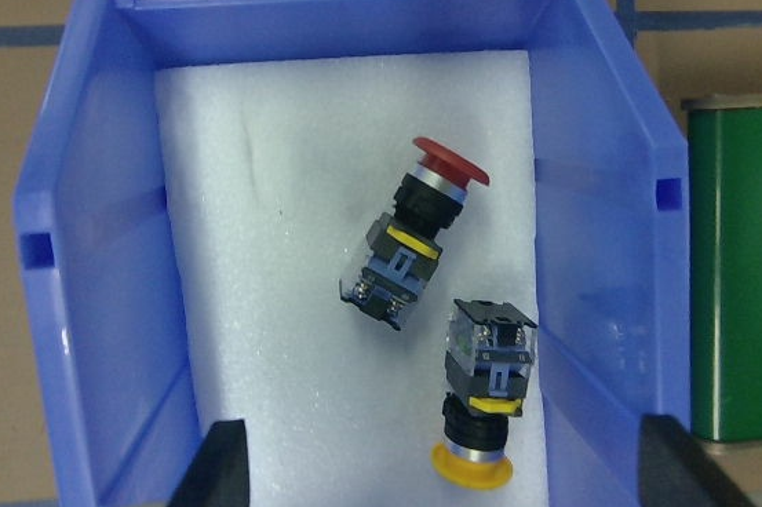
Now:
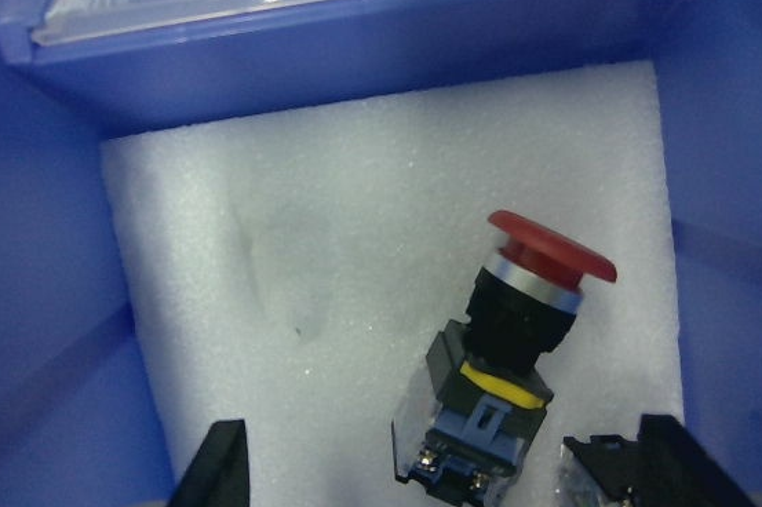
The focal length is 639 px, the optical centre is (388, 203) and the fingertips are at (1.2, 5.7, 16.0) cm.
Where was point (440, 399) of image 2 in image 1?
[372, 248]
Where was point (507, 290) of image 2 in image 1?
[421, 184]
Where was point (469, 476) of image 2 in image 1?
[387, 301]
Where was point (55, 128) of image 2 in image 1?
[133, 57]
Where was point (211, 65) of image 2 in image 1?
[243, 23]
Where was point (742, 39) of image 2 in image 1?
[572, 41]
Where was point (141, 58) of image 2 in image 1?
[199, 14]
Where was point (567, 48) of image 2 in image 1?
[471, 37]
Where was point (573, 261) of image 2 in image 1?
[464, 168]
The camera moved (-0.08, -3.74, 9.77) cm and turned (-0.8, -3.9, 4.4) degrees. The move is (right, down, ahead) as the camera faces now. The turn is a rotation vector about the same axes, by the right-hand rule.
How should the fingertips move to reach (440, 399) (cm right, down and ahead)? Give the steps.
Match in image 1: (372, 248)
Lens distortion: small
With the camera's turn undone = (372, 248) rotated by (0.8, 3.9, -4.4) degrees = (419, 239)
Disparity in y = 239 − 399 = -160 px
Pixels from centre = 239 − 203 = 36 px
Depth = (focal length × move down − pixels from centre × move ahead) / disparity = (639 × (-3.74) − 36 × 9.77) / (-160) = (-2389.86 − 351.72) / (-160) = -2741.58 / (-160) = 17.1 cm
Right of the camera = (x − centre x) × depth / focal length = (440 − 388) × 17.1 / 639 = 1.4 cm
Down from the camera = (y − centre y) × depth / focal length = (399 − 203) × 17.1 / 639 = 5.2 cm
From the fingertips = (right, down, depth) − fingertips = (1.4, 5.2, 17.1) − (1.2, 5.7, 16.0) = (0.2, -0.5, 1.1) cm
Between the fingers? maybe
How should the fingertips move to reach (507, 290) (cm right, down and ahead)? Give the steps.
Match in image 1: (421, 184)
Lens distortion: small
With the camera's turn undone = (421, 184) rotated by (0.8, 3.9, -4.4) degrees = (463, 171)
Disparity in y = 171 − 290 = -119 px
Pixels from centre = 171 − 203 = -32 px
Depth = (focal length × move down − pixels from centre × move ahead) / disparity = (639 × (-3.74) − (-32) × 9.77) / (-119) = (-2389.86 − (-312.64)) / (-119) = -2077.22 / (-119) = 17.5 cm
Right of the camera = (x − centre x) × depth / focal length = (507 − 388) × 17.5 / 639 = 3.3 cm
Down from the camera = (y − centre y) × depth / focal length = (290 − 203) × 17.5 / 639 = 2.4 cm
From the fingertips = (right, down, depth) − fingertips = (3.3, 2.4, 17.5) − (1.2, 5.7, 16.0) = (2.1, -3.3, 1.5) cm
Between the fingers? no
